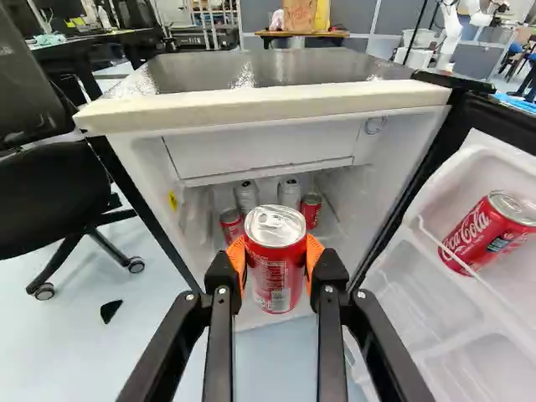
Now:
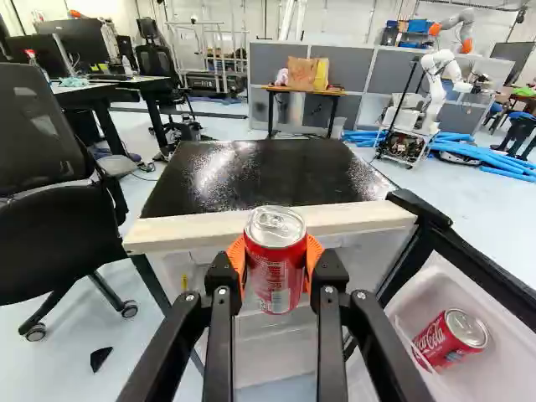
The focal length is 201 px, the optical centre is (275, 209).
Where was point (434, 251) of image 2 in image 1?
[473, 129]
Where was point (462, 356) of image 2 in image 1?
[511, 241]
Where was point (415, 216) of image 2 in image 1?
[449, 90]
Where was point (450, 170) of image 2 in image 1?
hidden
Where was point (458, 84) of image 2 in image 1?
[476, 16]
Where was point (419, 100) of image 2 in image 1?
[431, 40]
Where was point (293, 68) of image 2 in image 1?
[289, 7]
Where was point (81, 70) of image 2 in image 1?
[57, 29]
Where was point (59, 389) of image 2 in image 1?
[73, 341]
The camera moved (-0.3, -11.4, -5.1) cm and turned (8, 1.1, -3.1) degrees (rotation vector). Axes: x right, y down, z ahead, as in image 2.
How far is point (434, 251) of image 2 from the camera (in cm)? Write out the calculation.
Match in image 1: (473, 129)
Lens distortion: too large to triangulate
Depth by eye ~ 30.7 cm
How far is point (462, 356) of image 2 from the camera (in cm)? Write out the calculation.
Match in image 1: (511, 241)
Lens distortion: too large to triangulate
Depth by eye ~ 24.6 cm
